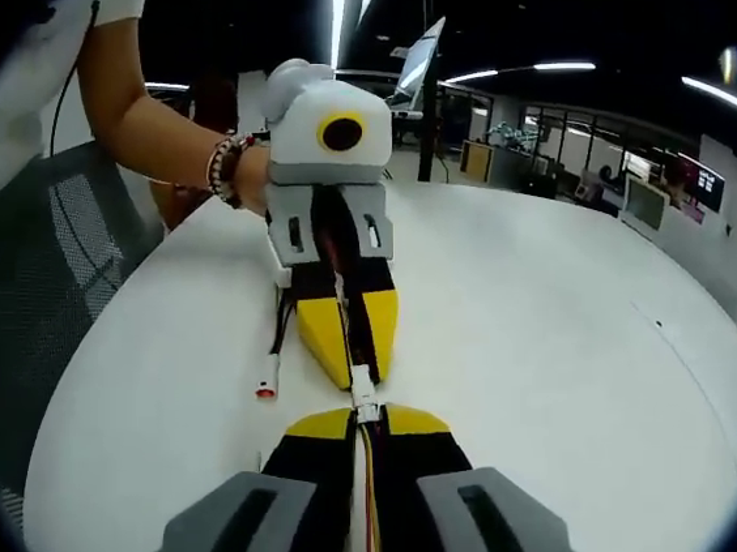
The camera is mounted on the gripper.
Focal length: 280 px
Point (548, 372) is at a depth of 15.1 centimetres.
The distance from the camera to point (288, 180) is 16.3 centimetres.
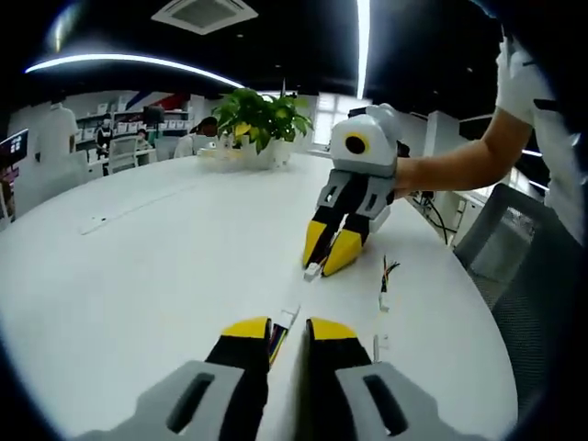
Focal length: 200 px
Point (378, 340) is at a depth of 11.9 centimetres.
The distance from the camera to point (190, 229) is 24.0 centimetres.
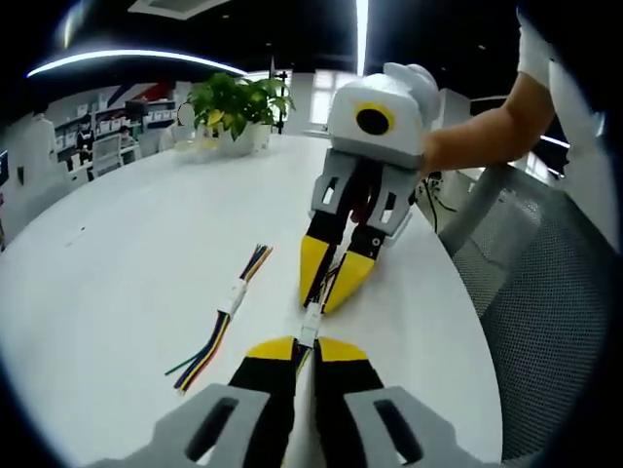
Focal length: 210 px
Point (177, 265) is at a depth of 18.0 centimetres.
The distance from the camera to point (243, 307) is 15.4 centimetres.
